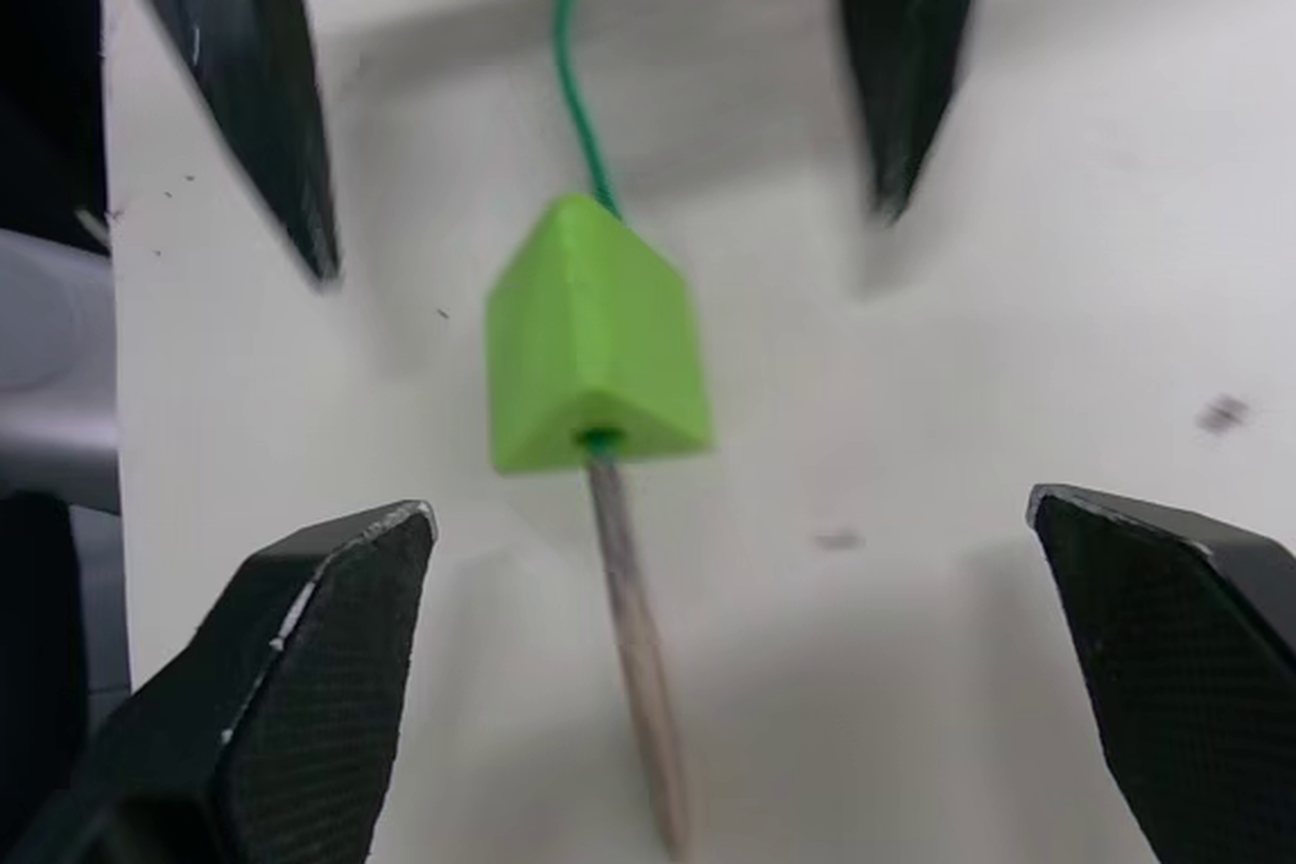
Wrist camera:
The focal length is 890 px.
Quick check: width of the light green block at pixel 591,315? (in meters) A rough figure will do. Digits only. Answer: 0.03
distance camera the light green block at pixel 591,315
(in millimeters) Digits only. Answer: 114
